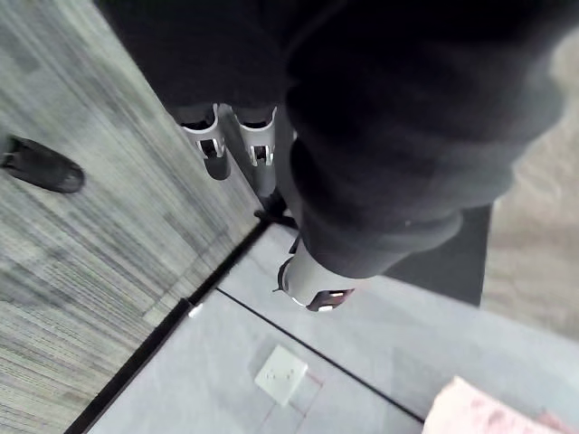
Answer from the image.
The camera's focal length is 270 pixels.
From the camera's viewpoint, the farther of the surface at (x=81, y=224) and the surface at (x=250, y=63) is the surface at (x=81, y=224).
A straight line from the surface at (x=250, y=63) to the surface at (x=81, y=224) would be 24.4 inches long.
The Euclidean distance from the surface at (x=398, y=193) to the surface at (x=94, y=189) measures 25.0 inches.
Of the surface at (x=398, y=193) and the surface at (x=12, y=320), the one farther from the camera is the surface at (x=12, y=320).
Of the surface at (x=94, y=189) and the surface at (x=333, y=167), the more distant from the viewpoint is the surface at (x=94, y=189).
